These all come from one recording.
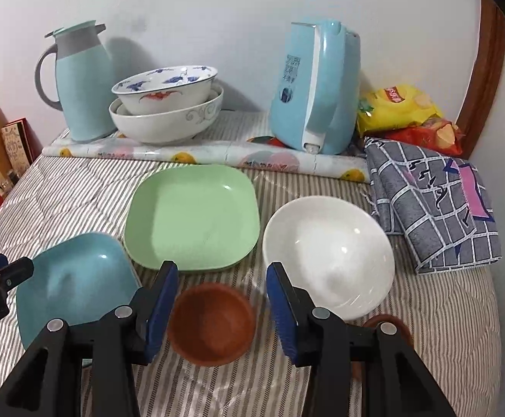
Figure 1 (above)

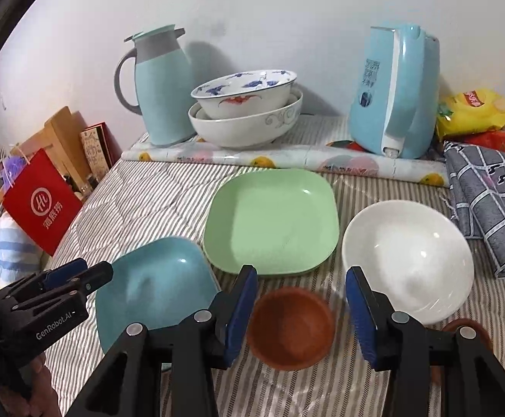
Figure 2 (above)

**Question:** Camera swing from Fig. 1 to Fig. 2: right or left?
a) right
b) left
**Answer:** b) left

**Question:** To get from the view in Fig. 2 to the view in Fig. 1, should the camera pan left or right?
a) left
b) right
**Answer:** b) right

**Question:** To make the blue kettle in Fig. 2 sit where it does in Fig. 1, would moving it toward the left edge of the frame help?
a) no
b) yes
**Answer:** b) yes

